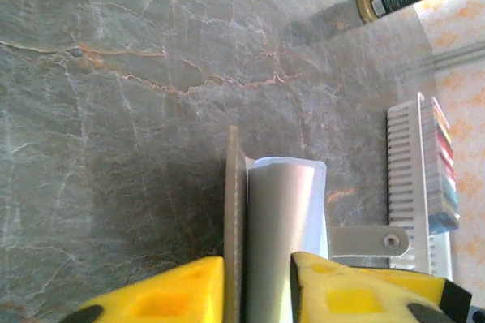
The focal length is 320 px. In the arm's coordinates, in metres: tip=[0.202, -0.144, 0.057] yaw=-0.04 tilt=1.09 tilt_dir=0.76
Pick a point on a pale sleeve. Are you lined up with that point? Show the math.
Pale sleeve: pixel (280, 224)
Where the gripper would land if lowered straight down: (244, 268)
Offset right in the picture: about 0.009 m
Offset up in the picture: about 0.013 m
Picture right, in the arm's axes = (cos(yaw), sin(yaw)) = (cos(-0.04), sin(-0.04)) = (0.999, -0.040)
Picture up, in the arm's axes = (-sin(yaw), cos(yaw)) = (0.040, 0.999)
Move = offset right * picture right + offset up * picture up = 0.009 * (0.999, -0.040) + 0.013 * (0.040, 0.999) = (0.010, 0.013) m
New position = tip + move = (0.202, -0.144) + (0.010, 0.013) = (0.212, -0.131) m
Length of the move = sqrt(0.010^2 + 0.013^2) = 0.016 m
Lined up (within 0.02 m)? 0.016 < 0.02, so yes
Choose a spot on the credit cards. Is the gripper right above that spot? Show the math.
Credit cards: pixel (442, 171)
Where the gripper would land if lowered straight down: (244, 268)
Offset right in the picture: about 0.308 m
Offset up in the picture: about 0.067 m
Picture right, in the arm's axes = (cos(yaw), sin(yaw)) = (cos(-0.04), sin(-0.04)) = (0.999, -0.040)
Picture up, in the arm's axes = (-sin(yaw), cos(yaw)) = (0.040, 0.999)
Move = offset right * picture right + offset up * picture up = 0.308 * (0.999, -0.040) + 0.067 * (0.040, 0.999) = (0.310, 0.055) m
New position = tip + move = (0.202, -0.144) + (0.310, 0.055) = (0.512, -0.089) m
Length of the move = sqrt(0.310^2 + 0.055^2) = 0.315 m
Lined up (within 0.02 m)? 0.315 >= 0.02, so no
